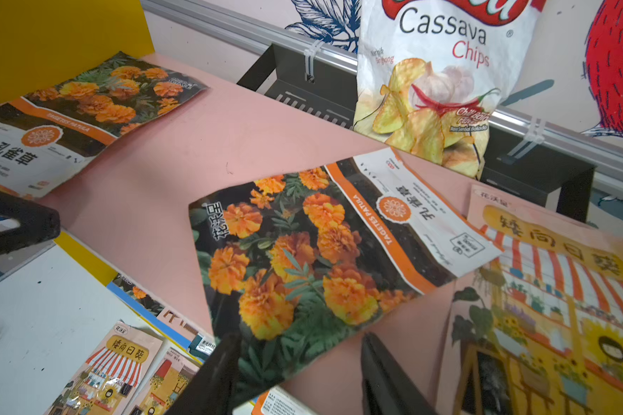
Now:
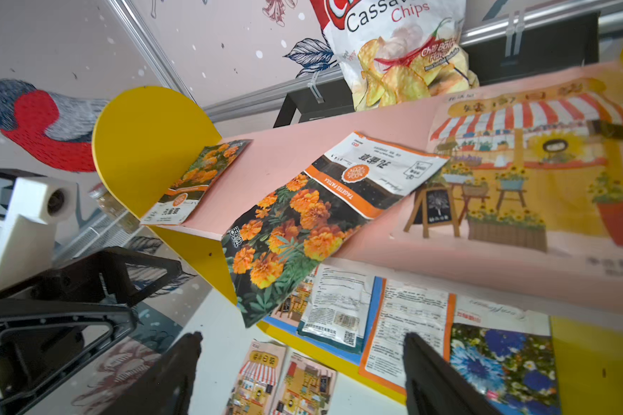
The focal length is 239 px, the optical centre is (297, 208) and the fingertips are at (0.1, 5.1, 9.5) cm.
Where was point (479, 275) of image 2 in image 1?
out of view
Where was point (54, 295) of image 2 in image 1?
out of view
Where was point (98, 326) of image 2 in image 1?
out of view
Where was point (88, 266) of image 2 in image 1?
out of view
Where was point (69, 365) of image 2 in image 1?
out of view
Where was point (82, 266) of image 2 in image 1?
out of view
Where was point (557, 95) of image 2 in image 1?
[595, 264]
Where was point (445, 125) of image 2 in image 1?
[483, 230]
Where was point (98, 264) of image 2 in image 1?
out of view
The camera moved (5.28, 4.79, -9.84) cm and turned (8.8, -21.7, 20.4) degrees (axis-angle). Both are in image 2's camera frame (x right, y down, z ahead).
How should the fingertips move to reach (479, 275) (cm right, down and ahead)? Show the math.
In image 1: out of view, so can't triangulate
Depth ≈ 11.6 cm
Right of the camera ≈ 8.9 cm
Down from the camera ≈ 3.1 cm
From the fingertips = (right, down, depth) − fingertips = (8.9, 3.1, 11.6) − (0.1, 5.1, 9.5) = (8.8, -2.0, 2.1) cm
If I closed now, would that point be between the fingertips? no
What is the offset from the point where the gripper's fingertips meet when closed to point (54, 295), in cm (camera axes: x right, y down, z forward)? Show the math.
In image 1: out of view, so can't triangulate
Depth ≈ 19.4 cm
Right of the camera ≈ -19.9 cm
Down from the camera ≈ 6.6 cm
From the fingertips = (right, down, depth) − fingertips = (-19.9, 6.6, 19.4) − (0.1, 5.1, 9.5) = (-20.0, 1.5, 9.9) cm
If I closed now, would that point be between the fingertips? no
